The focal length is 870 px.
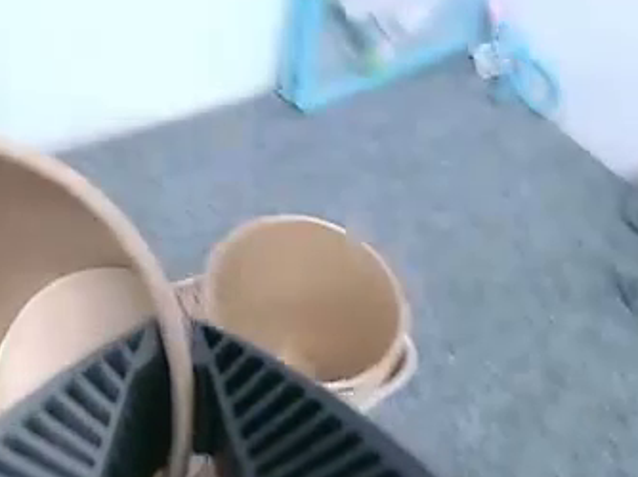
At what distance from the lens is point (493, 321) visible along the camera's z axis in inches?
21.74

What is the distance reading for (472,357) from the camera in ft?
1.738

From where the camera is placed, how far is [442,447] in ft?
1.593

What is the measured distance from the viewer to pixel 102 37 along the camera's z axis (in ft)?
1.848

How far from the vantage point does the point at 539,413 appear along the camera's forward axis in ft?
1.696

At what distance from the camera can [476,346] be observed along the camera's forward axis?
1.759 ft

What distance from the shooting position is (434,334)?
533 mm

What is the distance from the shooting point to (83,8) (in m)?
0.539

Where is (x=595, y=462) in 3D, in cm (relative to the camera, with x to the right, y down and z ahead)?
(15.0, 12.2, 50.7)

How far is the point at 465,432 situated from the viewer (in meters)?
0.495

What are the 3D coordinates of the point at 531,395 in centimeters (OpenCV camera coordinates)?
(12.1, 9.0, 52.4)
